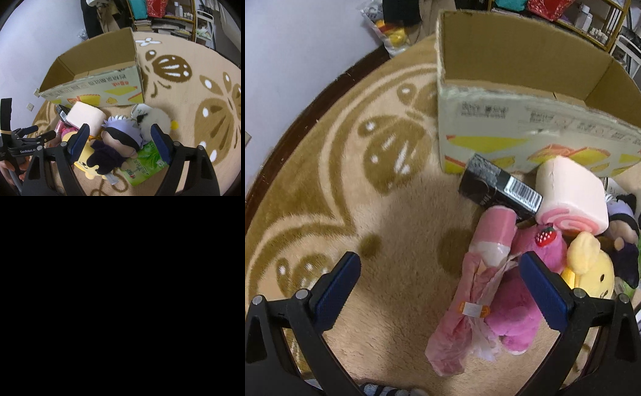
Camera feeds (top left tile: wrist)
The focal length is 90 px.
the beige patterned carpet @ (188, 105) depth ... 6 in
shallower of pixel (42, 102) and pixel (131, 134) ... Pixel (131, 134)
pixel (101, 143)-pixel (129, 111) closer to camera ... Pixel (101, 143)
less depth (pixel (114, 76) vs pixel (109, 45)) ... Pixel (114, 76)
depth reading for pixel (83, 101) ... 8 in
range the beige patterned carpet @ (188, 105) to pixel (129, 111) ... 5 in
